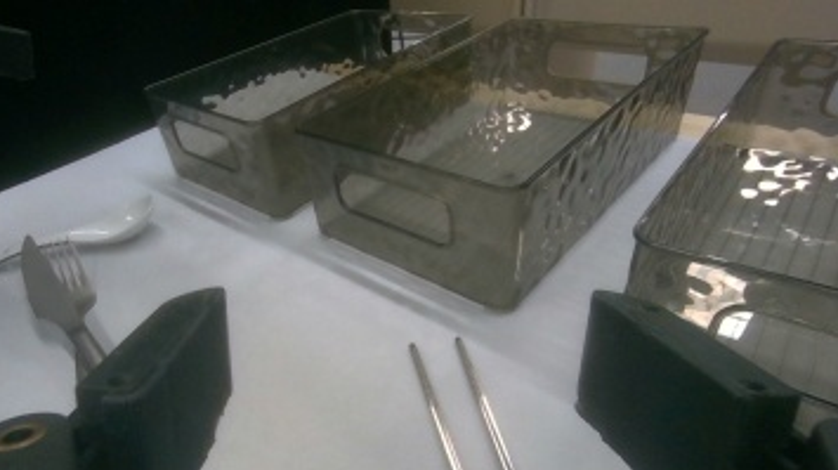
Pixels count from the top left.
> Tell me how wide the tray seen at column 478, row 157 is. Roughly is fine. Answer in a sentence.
Measured across, the tray seen at column 478, row 157 comes to 27 cm.
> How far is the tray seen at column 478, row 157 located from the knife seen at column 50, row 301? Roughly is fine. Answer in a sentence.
The 3D distance between the tray seen at column 478, row 157 and the knife seen at column 50, row 301 comes to 32 cm.
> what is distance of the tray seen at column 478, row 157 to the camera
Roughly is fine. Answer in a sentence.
In camera coordinates, the tray seen at column 478, row 157 has a depth of 41 cm.
